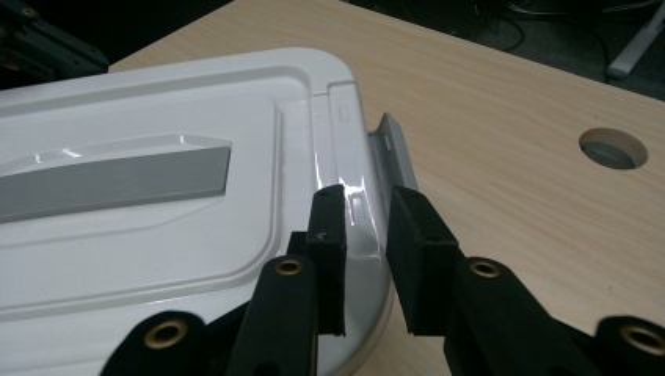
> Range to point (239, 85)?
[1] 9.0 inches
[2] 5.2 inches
[1] 9.0 inches
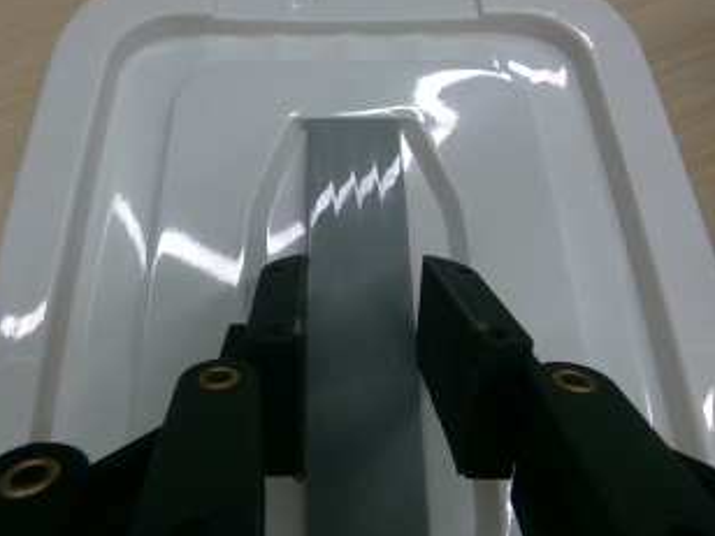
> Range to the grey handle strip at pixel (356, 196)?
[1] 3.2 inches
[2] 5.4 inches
[2] 5.4 inches
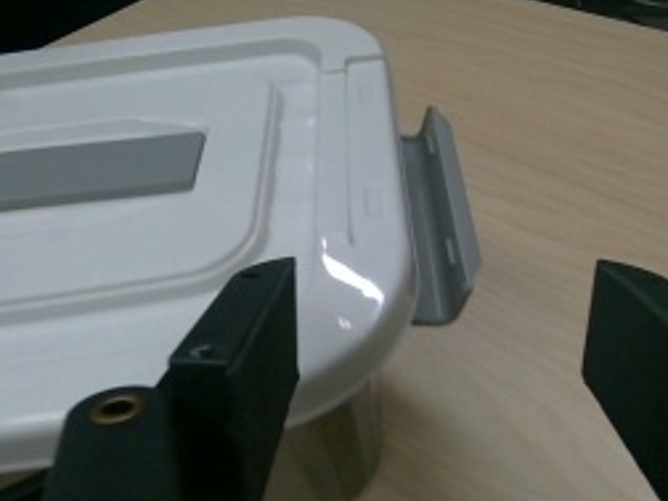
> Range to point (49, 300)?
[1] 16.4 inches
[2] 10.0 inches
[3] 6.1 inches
[3] 6.1 inches
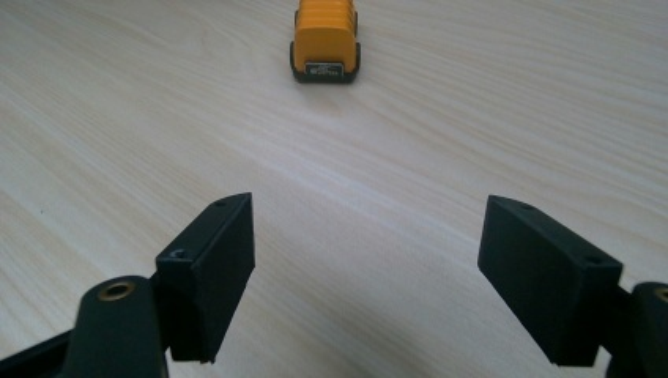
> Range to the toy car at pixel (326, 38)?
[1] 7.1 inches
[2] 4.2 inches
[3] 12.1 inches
[1] 7.1 inches
